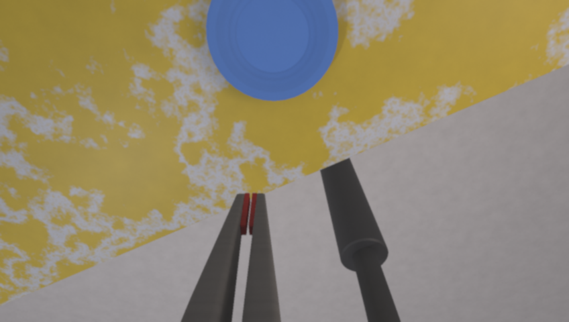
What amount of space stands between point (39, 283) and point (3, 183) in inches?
9.74

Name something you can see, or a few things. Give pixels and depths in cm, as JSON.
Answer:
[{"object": "plate", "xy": [272, 44], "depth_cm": 38.6}]

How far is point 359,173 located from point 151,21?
3.865 feet

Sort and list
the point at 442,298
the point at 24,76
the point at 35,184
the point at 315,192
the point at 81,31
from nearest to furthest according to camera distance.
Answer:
the point at 81,31 < the point at 24,76 < the point at 35,184 < the point at 315,192 < the point at 442,298

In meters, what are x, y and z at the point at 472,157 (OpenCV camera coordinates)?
(0.858, -0.014, 1.376)

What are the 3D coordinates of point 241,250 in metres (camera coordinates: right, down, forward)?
(-0.237, 0.490, 1.644)

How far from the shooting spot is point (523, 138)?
1.331 metres

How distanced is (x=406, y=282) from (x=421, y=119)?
1651 millimetres

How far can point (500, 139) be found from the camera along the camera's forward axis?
4.371ft

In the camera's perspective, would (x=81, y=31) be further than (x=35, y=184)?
No

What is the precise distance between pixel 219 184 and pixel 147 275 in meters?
1.538

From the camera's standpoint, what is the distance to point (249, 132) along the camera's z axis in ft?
1.482

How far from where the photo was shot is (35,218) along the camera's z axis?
1.728 feet

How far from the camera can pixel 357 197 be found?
64.8 centimetres

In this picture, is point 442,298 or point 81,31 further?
point 442,298

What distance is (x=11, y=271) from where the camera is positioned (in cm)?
59.2

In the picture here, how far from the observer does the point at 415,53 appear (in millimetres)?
399

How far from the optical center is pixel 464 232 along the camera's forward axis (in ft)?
5.270
